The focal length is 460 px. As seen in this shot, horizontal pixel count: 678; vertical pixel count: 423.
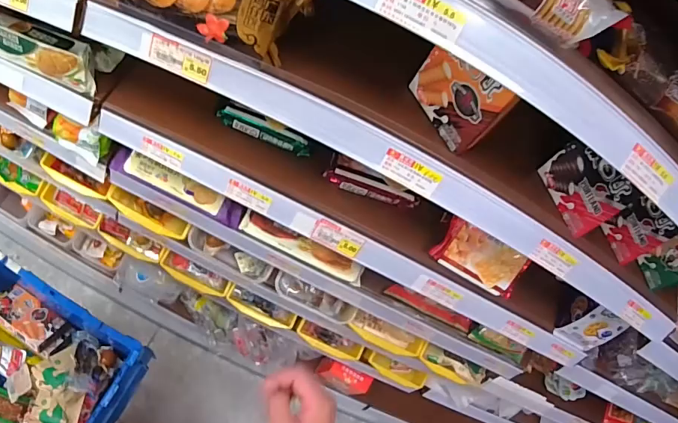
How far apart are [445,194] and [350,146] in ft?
0.371

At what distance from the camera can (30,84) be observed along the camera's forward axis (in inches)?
21.92

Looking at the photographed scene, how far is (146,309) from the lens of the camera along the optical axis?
135.1 cm

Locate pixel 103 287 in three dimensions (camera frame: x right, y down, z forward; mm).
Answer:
(-750, 258, 1343)

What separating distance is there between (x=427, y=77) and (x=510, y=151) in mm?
142

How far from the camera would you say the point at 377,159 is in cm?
46.6

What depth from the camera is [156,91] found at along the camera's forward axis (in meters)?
0.590

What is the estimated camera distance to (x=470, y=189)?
0.476 metres

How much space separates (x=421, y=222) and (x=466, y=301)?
14.2 centimetres

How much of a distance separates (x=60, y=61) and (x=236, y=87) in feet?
0.938

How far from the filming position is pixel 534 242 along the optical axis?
1.641ft

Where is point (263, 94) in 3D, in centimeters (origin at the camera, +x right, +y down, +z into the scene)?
(-7.3, -11.6, 44.3)

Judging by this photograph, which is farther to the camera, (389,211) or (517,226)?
(389,211)

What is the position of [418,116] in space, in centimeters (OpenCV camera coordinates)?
(8.8, -9.9, 48.6)

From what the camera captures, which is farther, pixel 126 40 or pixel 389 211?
pixel 389 211

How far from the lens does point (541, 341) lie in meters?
0.706

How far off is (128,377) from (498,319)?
2.063ft

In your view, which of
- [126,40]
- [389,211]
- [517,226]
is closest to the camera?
[126,40]

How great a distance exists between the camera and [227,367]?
57.42 inches

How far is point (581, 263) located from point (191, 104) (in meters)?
0.552

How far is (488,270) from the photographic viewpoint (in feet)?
2.115

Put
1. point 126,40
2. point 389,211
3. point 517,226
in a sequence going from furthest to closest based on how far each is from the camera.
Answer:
point 389,211 > point 517,226 > point 126,40
